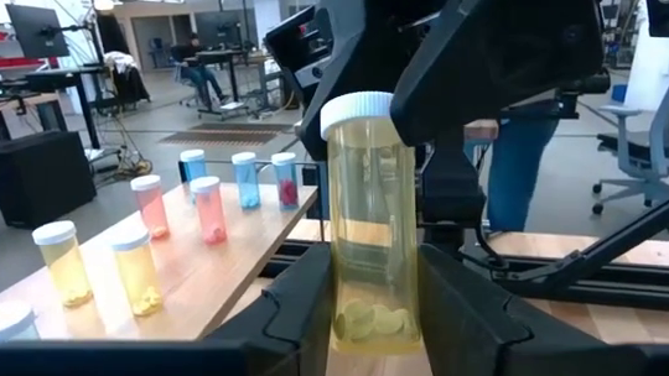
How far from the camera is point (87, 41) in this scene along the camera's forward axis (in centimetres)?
385.6

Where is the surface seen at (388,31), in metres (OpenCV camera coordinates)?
(0.022, -0.063, 0.160)

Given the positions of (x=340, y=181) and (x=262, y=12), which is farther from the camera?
(x=262, y=12)

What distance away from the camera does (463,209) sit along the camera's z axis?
0.49 metres

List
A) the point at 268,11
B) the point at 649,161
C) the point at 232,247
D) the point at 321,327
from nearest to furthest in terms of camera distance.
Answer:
1. the point at 321,327
2. the point at 232,247
3. the point at 649,161
4. the point at 268,11

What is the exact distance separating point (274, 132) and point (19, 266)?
265.9cm

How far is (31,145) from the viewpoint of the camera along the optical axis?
267.9cm

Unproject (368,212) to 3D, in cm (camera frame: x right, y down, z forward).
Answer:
(0.9, 0.6, 10.1)

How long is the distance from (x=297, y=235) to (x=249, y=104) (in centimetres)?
493.7

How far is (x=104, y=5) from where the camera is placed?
473.7cm

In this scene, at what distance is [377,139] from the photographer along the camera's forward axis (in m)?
0.10

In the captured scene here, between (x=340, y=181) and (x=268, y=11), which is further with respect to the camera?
(x=268, y=11)

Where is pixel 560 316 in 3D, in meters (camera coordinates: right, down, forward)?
(0.266, 0.151, 0.461)

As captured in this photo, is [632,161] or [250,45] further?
[250,45]

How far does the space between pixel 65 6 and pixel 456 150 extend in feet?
17.22

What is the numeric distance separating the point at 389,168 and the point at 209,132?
4760 mm

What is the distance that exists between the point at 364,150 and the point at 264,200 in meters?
0.38

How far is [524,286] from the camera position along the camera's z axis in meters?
0.49

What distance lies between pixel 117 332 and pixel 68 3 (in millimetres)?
5369

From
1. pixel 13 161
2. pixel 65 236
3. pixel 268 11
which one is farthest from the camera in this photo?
pixel 268 11

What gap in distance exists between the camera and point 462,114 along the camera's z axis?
108mm

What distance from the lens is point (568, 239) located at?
616 mm

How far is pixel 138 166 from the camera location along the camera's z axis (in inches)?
140.75
